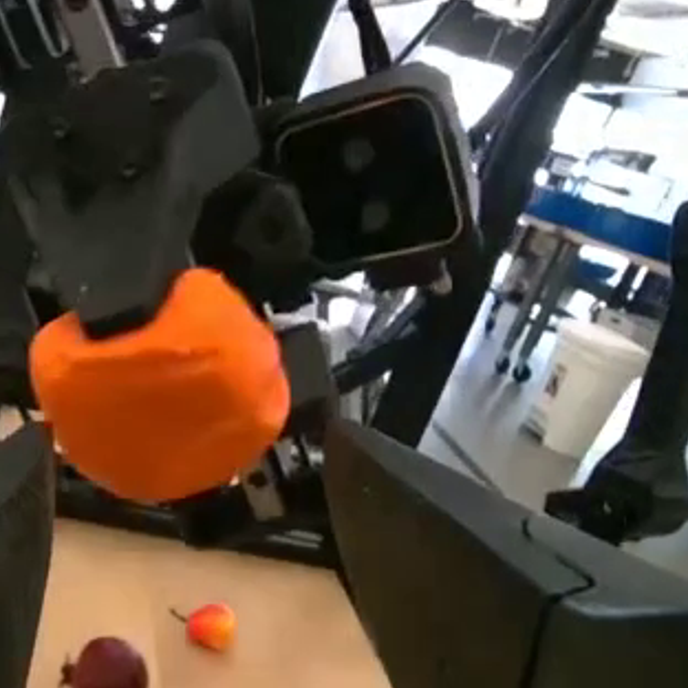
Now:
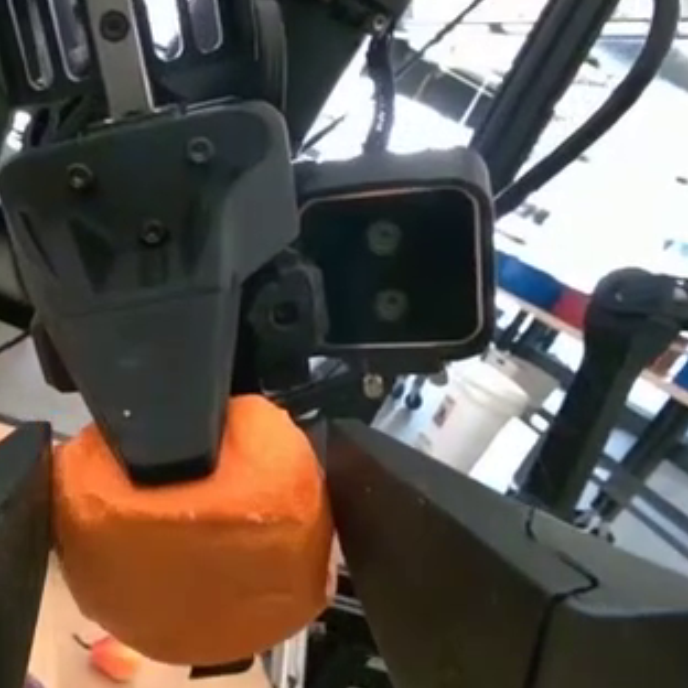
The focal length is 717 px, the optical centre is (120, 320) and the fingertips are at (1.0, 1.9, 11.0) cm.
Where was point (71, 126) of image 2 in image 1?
[59, 99]
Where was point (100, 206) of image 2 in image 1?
[79, 151]
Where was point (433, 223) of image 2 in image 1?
[401, 134]
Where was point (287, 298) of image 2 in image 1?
[267, 216]
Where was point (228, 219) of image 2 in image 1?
[178, 138]
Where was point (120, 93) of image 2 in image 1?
[89, 55]
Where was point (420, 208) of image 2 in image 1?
[387, 122]
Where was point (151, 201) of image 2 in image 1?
[122, 141]
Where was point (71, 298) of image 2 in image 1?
[52, 220]
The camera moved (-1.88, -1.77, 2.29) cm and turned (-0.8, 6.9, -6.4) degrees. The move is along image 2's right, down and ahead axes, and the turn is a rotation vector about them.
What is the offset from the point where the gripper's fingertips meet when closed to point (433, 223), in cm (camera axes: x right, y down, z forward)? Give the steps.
Same point in image 1: (401, 134)
Lens distortion: small
Without the rotation = (401, 134) rotated by (0.8, -6.9, 6.4) degrees = (325, 158)
Disparity in x = 325 − 433 = -108 px
Pixels from centre = 325 − 120 = 205 px
Depth = (focal length × move right − pixels from centre × move ahead) ÷ disparity = (717 × (-1.88) − 205 × 2.29) ÷ (-108) = (-1347.96 − 469.45) ÷ (-108) = -1817.41 ÷ (-108) = 16.8 cm
Right of the camera = (x − centre x) × depth ÷ focal length = (433 − 120) × 16.8 ÷ 717 = 7.3 cm
Down from the camera = (y − centre y) × depth ÷ focal length = (223 − 320) × 16.8 ÷ 717 = -2.3 cm
Offset = (right, down, depth) − fingertips = (7.3, -2.3, 16.8) − (1.0, 1.9, 11.0) = (6.3, -4.2, 5.8) cm
Is that point where the fingertips would close? no
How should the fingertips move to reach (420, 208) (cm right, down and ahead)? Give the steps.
Same point in image 1: (387, 122)
Lens distortion: small
Without the rotation = (387, 122) rotated by (0.8, -6.9, 6.4) degrees = (313, 144)
Disparity in x = 313 − 420 = -107 px
Pixels from centre = 313 − 120 = 193 px
Depth = (focal length × move right − pixels from centre × move ahead) ÷ disparity = (717 × (-1.88) − 193 × 2.29) ÷ (-107) = (-1347.96 − 441.97) ÷ (-107) = -1789.93 ÷ (-107) = 16.7 cm
Right of the camera = (x − centre x) × depth ÷ focal length = (420 − 120) × 16.7 ÷ 717 = 7.0 cm
Down from the camera = (y − centre y) × depth ÷ focal length = (208 − 320) × 16.7 ÷ 717 = -2.6 cm
Offset = (right, down, depth) − fingertips = (7.0, -2.6, 16.7) − (1.0, 1.9, 11.0) = (6.0, -4.5, 5.7) cm
Is that point where the fingertips would close? no
